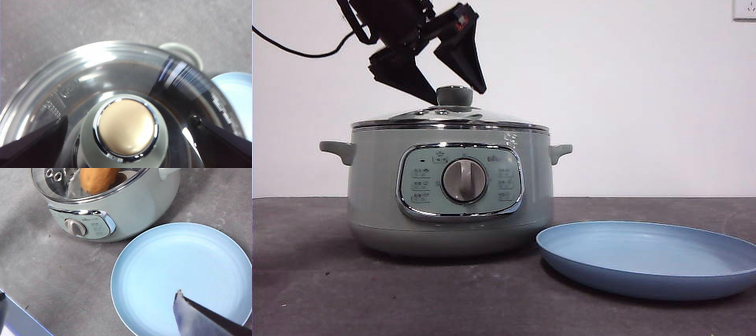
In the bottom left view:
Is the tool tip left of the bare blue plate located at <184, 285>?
yes

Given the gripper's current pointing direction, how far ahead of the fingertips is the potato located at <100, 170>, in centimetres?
32.6 centimetres

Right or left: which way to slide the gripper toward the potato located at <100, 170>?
right

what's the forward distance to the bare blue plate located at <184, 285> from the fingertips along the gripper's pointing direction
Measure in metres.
0.208 metres

